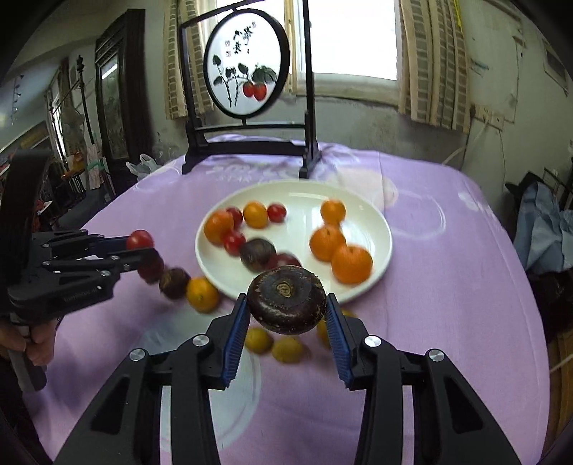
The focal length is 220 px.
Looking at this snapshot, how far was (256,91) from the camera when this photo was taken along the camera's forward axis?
0.40 metres

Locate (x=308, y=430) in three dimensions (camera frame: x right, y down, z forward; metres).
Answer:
(0.017, 0.153, 0.132)

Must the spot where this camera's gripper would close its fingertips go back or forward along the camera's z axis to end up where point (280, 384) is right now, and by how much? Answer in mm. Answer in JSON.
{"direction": "forward", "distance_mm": 37}

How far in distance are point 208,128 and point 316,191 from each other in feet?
1.25

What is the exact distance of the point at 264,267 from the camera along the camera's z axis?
0.821 feet

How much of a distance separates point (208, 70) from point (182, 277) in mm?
561

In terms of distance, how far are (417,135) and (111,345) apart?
1.25m

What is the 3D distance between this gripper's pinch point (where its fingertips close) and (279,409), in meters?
0.11

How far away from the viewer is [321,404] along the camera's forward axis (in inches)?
5.91

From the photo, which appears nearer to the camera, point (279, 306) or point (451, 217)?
point (279, 306)

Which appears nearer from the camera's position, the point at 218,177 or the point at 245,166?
the point at 218,177

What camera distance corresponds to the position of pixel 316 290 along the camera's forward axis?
11.2 cm

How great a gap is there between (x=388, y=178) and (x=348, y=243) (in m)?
0.23

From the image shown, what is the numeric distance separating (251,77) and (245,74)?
20 millimetres

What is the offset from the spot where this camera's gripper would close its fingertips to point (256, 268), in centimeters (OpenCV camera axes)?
(-3.7, -0.9, 12.0)

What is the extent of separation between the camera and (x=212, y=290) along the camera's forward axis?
21.6 centimetres

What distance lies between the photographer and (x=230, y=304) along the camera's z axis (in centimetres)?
23.5

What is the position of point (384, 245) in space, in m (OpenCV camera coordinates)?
(0.120, 0.002, 0.258)

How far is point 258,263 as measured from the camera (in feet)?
0.81

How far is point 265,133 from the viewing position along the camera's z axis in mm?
1109

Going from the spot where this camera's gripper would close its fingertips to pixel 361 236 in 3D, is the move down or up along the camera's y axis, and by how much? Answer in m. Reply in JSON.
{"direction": "up", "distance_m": 0.047}

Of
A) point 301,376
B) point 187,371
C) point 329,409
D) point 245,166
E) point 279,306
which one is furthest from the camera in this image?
point 245,166

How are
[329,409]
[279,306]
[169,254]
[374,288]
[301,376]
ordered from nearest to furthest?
[279,306], [329,409], [301,376], [374,288], [169,254]

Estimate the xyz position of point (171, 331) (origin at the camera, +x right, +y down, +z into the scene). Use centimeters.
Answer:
(-12.9, 9.8, 20.7)

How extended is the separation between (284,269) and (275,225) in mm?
212

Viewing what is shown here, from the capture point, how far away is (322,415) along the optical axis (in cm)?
14.2

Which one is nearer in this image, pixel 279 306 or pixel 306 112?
pixel 279 306
